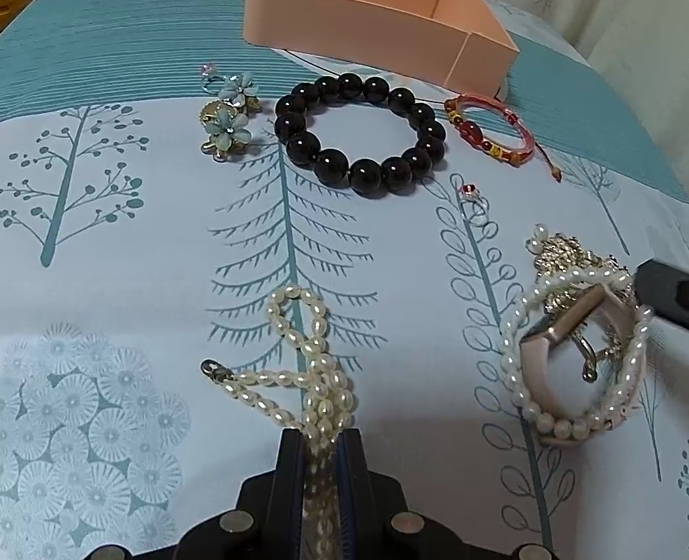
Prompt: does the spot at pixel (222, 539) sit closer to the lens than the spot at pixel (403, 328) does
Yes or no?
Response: Yes.

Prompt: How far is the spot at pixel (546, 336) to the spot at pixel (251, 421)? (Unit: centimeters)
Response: Somewhere around 11.8 cm.

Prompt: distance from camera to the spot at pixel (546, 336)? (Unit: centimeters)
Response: 15.2 cm.

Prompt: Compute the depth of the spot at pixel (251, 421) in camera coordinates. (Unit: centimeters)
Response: I'd estimate 12.4 cm.

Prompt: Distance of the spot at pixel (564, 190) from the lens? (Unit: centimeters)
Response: Estimated at 23.5 cm.

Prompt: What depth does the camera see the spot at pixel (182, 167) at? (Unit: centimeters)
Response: Roughly 17.0 cm.

